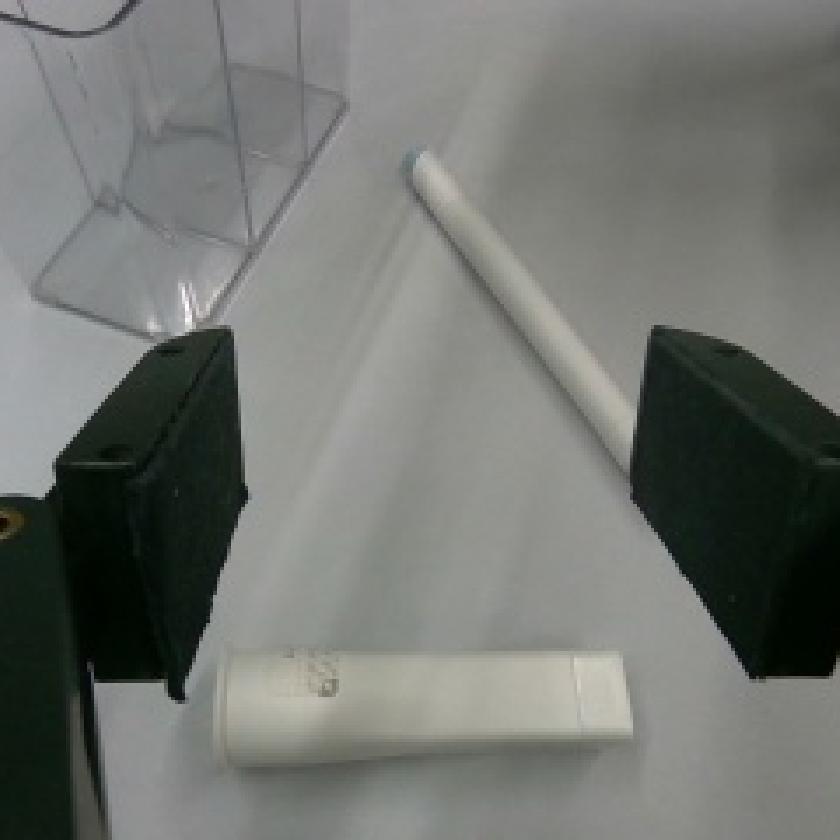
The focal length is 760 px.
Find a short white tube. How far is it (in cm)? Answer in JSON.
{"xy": [313, 708], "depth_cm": 15.7}
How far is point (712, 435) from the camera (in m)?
0.091
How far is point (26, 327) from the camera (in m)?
0.230
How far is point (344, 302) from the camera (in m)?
0.239
